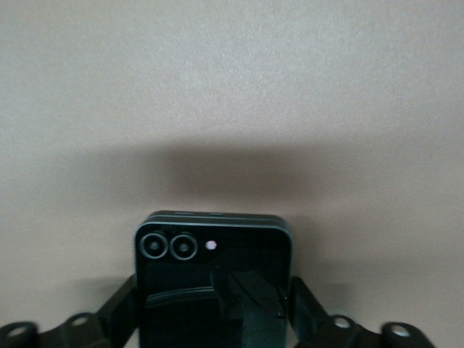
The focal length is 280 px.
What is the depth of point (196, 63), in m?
0.124
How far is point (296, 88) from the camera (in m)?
0.125
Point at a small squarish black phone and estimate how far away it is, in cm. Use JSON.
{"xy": [213, 270], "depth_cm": 12.7}
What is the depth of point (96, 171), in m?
0.135
